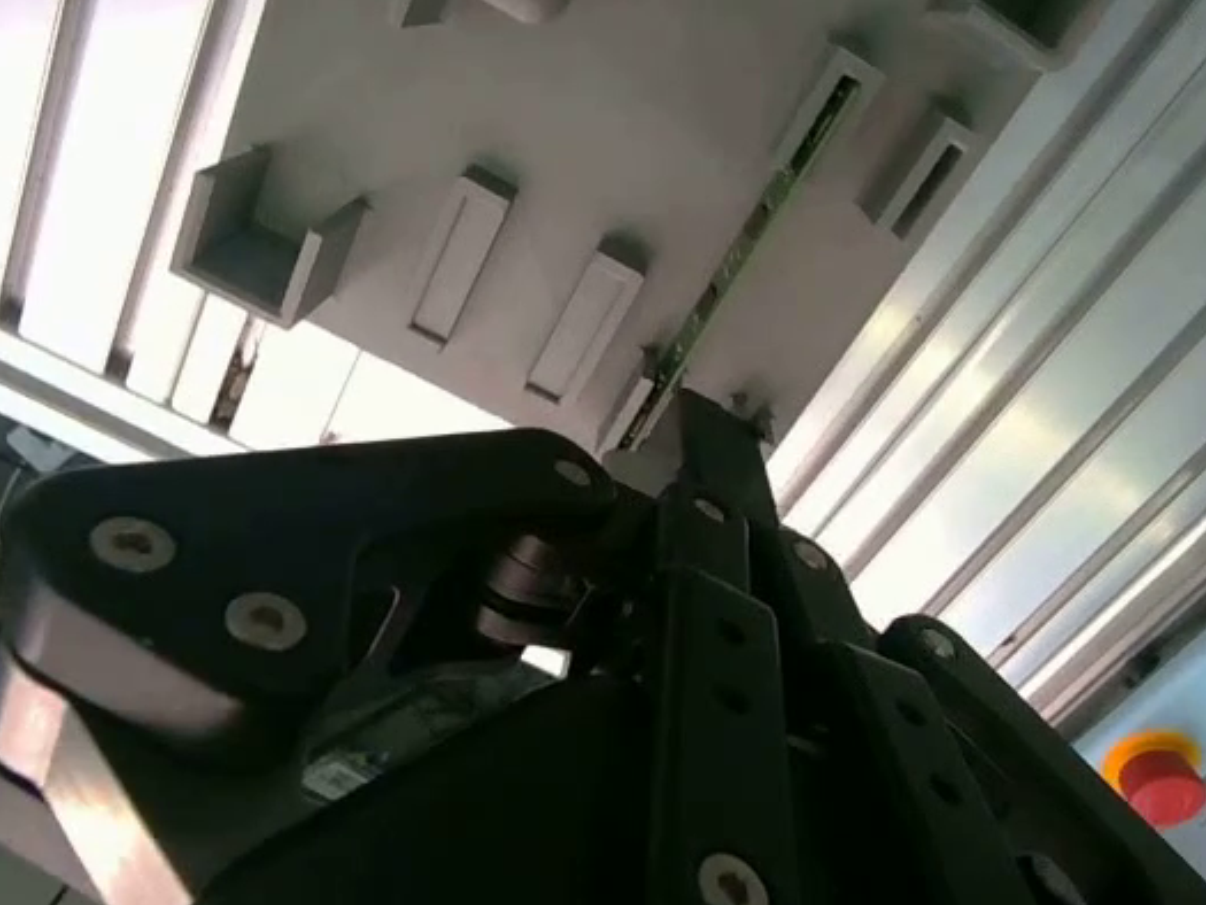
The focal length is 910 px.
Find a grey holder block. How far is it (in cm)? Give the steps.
Location: (265, 272)
Endpoints: (191, 195), (341, 274)
Size in pixels = √((341 − 191)² + (274 − 195)²) = 170 px
True size ≈ 4.8 cm
Depth = focal length × true size ÷ size in pixels = 910 × 4.8 ÷ 170 = 25.7 cm
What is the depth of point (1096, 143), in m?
0.28
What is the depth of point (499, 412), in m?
0.32
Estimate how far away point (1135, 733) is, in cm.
35.3
